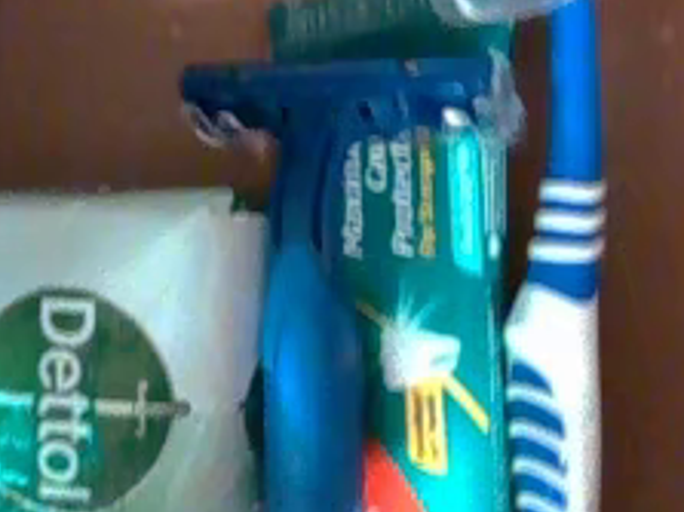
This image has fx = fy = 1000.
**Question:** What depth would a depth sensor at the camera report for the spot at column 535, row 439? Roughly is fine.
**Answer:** 12cm

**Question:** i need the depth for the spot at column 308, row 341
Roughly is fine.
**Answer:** 12cm

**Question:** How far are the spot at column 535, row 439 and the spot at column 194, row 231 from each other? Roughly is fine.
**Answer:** 5cm

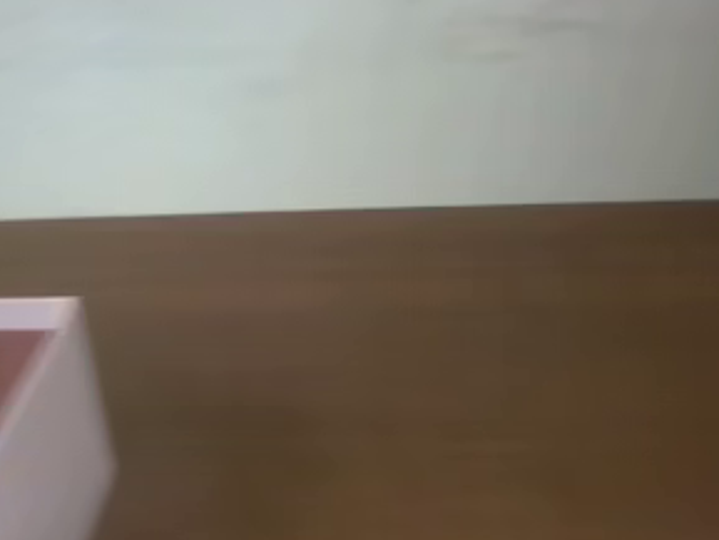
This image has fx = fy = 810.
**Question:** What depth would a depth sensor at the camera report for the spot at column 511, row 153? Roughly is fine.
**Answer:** 62cm

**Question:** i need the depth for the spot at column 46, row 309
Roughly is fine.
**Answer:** 33cm

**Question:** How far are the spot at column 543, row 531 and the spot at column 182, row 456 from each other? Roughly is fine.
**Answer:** 16cm

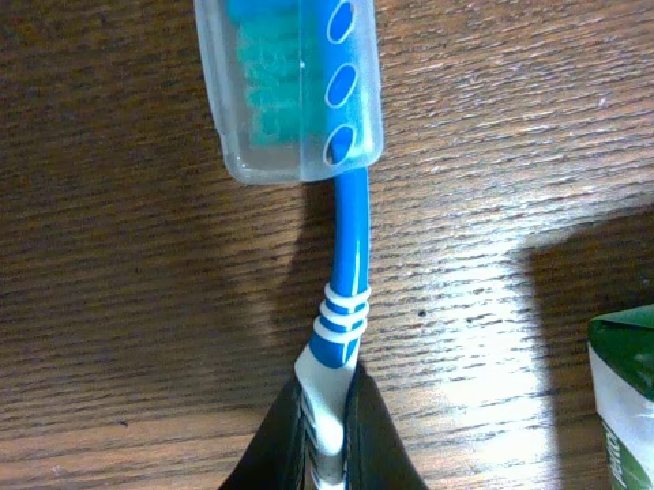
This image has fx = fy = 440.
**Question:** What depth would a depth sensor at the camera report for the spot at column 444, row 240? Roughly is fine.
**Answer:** 9cm

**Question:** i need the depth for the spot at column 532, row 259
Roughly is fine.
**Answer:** 9cm

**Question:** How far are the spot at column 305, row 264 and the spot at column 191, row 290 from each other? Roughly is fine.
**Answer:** 2cm

